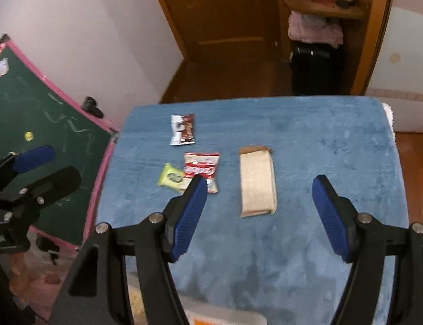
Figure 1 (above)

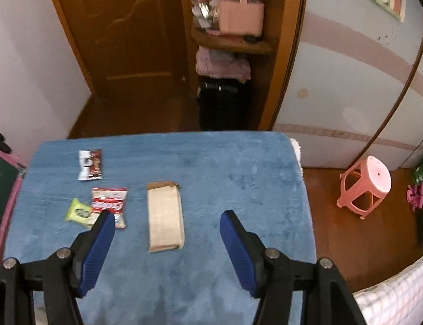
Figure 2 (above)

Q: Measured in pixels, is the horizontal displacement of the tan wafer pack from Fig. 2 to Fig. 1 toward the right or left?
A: Right.
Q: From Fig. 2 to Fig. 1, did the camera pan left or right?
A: Left.
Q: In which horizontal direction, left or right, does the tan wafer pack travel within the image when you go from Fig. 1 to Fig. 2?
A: Left.
